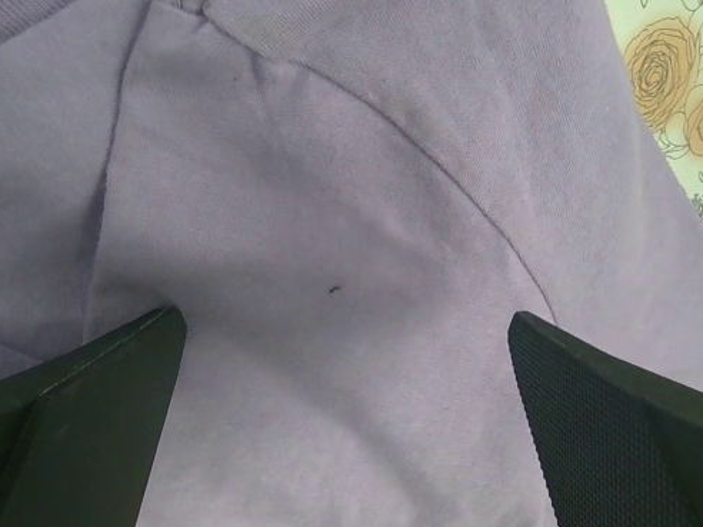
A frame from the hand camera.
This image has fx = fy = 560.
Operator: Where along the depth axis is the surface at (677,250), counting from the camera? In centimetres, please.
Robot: Its depth is about 23.1 cm.
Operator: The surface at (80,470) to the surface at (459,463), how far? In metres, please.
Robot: Close to 0.157 m.
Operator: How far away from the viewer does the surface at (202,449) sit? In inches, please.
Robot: Approximately 6.8 in.
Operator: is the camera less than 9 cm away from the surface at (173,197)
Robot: no
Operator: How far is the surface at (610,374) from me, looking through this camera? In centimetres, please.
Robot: The camera is 9.8 cm from the surface at (610,374).
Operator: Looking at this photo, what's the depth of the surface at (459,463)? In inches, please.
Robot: It's about 8.6 in away.
